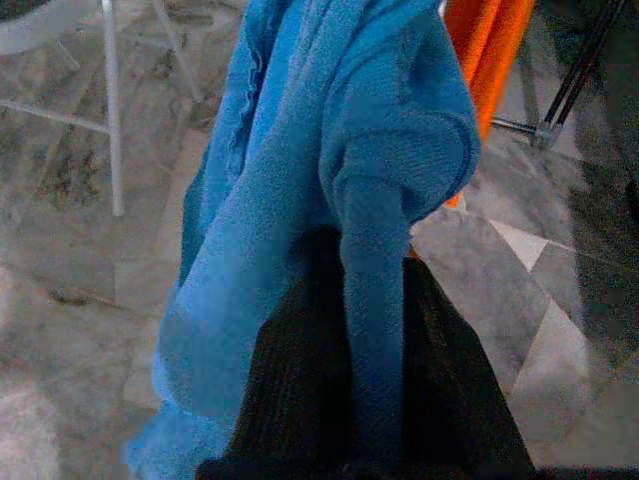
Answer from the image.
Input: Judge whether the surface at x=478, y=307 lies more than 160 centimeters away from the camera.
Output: no
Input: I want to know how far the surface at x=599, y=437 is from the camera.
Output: 69.4 centimeters
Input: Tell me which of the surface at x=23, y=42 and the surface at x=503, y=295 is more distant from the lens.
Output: the surface at x=503, y=295
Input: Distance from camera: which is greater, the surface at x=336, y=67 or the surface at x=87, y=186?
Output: the surface at x=87, y=186
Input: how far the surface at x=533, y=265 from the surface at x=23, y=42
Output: 99.3 centimeters
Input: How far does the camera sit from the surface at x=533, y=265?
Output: 85.7 centimeters
